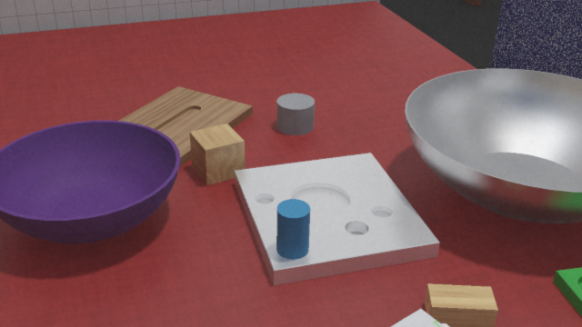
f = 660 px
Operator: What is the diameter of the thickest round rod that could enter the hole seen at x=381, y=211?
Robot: 0.016 metres
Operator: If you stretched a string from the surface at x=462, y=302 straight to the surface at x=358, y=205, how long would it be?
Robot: 0.120 metres
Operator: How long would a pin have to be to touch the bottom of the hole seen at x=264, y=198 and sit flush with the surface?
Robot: 0.004 metres
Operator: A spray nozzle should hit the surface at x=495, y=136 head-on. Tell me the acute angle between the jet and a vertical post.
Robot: 37 degrees
